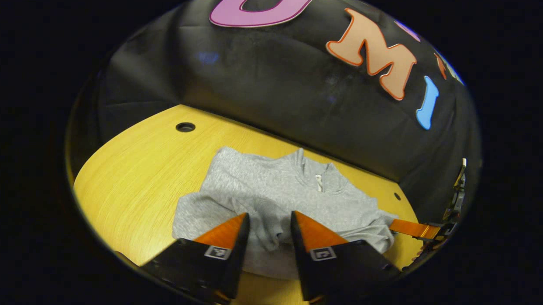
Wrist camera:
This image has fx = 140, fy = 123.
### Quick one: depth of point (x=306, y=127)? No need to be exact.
Estimated at 38 cm.

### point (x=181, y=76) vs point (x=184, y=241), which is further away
That would be point (x=181, y=76).

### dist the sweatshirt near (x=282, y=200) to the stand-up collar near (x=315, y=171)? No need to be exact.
The distance is about 13 cm.

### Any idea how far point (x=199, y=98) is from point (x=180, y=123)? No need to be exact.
My estimate is 12 cm.

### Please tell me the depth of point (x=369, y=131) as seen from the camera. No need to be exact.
Depth: 36 cm.

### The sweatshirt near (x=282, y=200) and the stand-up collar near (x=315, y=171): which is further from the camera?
The stand-up collar is farther.

